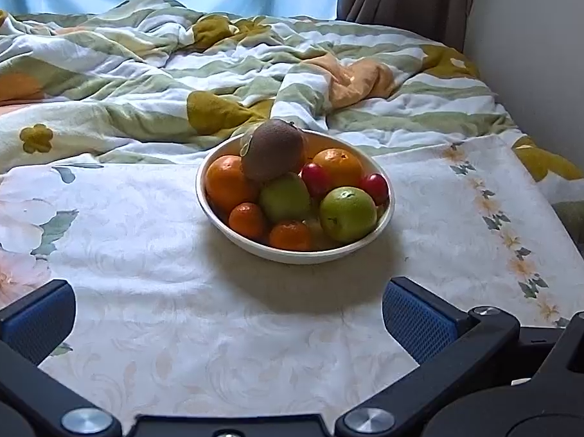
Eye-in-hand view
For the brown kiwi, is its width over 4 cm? Yes.
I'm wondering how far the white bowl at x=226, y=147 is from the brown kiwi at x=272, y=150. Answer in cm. 9.5 cm.
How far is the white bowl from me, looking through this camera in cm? 51.1 cm.
